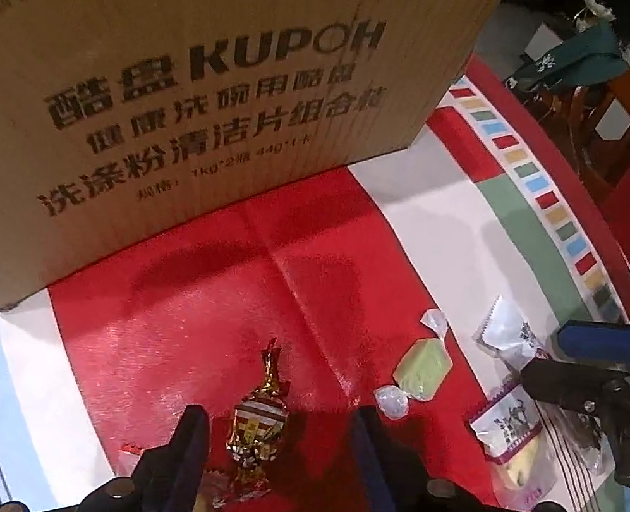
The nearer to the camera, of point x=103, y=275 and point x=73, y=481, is point x=73, y=481.
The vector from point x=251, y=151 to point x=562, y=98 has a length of 44.1 centimeters.
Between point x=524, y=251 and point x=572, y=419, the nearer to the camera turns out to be point x=572, y=419.
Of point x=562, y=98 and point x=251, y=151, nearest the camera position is point x=251, y=151.
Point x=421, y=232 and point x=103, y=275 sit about 15.2 centimeters from each other.
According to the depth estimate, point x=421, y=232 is 19.3 centimeters from the camera.
